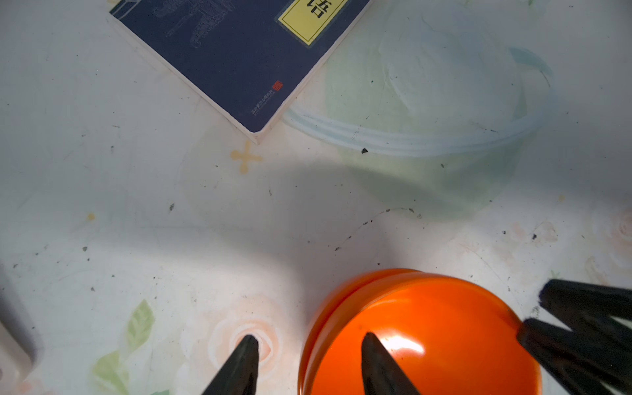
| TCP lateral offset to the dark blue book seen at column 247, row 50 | 0.045 m left. |
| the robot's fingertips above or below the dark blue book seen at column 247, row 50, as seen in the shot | Below. |
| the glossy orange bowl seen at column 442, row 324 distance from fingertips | 0.088 m. |
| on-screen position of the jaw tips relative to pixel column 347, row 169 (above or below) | Below. |
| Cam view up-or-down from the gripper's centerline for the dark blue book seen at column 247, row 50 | Up. |
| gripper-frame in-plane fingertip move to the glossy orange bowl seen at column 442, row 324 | 0.079 m right; 0.029 m down. |
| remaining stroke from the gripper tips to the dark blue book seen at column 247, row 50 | 0.128 m. |
